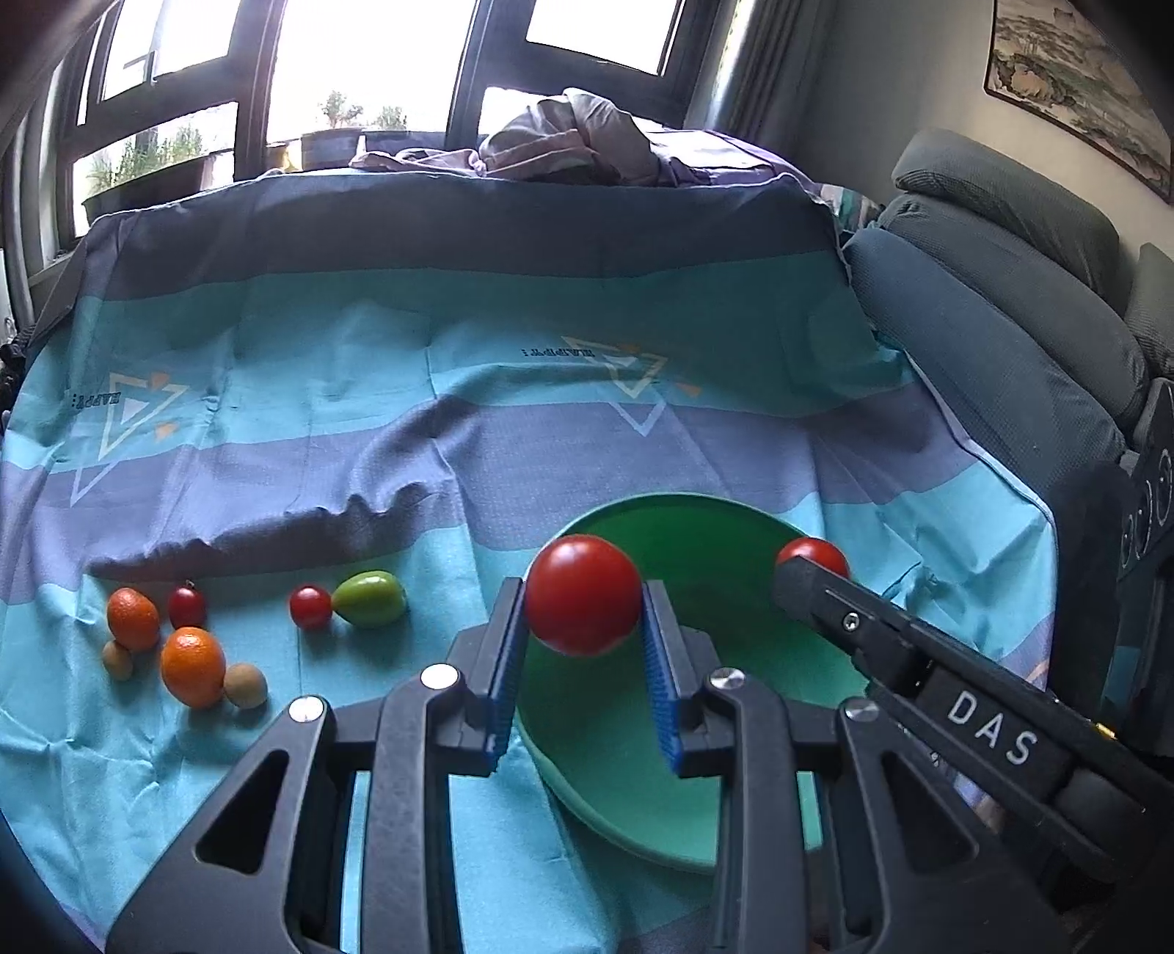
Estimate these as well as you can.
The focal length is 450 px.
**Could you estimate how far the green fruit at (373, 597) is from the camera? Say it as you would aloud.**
twenty-two centimetres

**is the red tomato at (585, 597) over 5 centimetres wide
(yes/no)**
no

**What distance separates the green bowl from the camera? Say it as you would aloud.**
twenty-two centimetres

